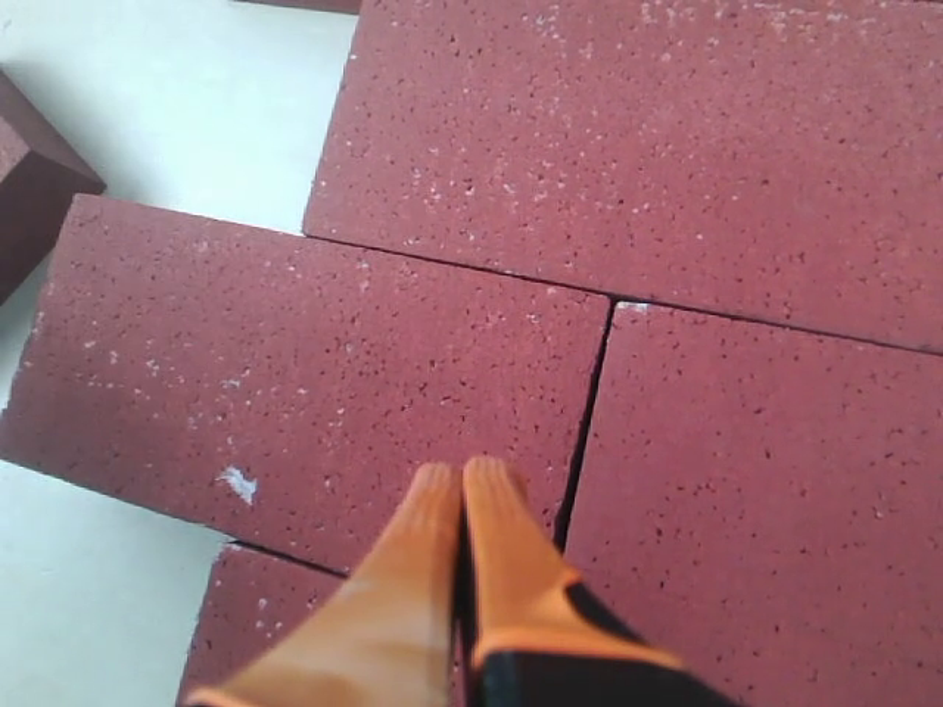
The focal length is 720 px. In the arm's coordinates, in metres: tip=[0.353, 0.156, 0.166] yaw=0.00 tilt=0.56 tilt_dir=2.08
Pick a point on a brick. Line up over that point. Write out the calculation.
Brick: pixel (758, 514)
Spot straight below the gripper: (575, 463)
Error right in the picture ≈ 0.057 m
Error up in the picture ≈ -0.013 m
Picture right, in the arm's axes = (cos(yaw), sin(yaw)) = (cos(0.00), sin(0.00)) = (1.000, 0.000)
Picture up, in the arm's axes = (-sin(yaw), cos(yaw)) = (0.000, 1.000)
Move = error right × picture right + error up × picture up = 0.057 × (1.000, 0.000) + (-0.013) × (0.000, 1.000) = (0.057, -0.013) m
New position = tip + move = (0.353, 0.156) + (0.057, -0.013) = (0.410, 0.143) m
Distance to move = √(0.057² + (-0.013)²) = 0.058 m
Lined up to begin with (within 0.02 m)? 0.058 ≥ 0.02, so no
